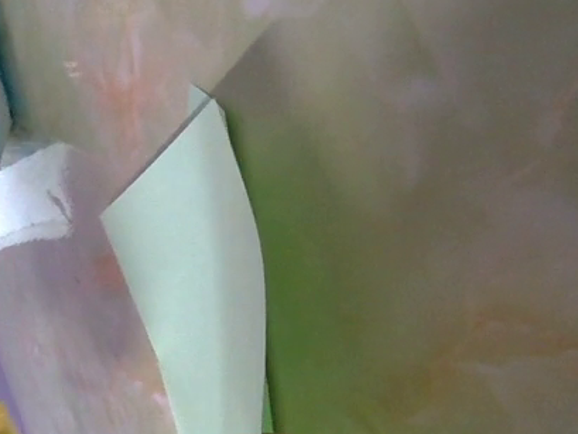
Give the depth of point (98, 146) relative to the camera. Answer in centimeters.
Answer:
16.7
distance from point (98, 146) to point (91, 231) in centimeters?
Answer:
4.2
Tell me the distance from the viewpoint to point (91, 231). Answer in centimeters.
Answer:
19.6
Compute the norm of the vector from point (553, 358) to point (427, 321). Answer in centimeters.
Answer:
1.8
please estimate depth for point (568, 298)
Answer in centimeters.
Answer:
6.4
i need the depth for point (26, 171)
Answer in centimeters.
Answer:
24.9
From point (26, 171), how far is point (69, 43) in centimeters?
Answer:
11.0
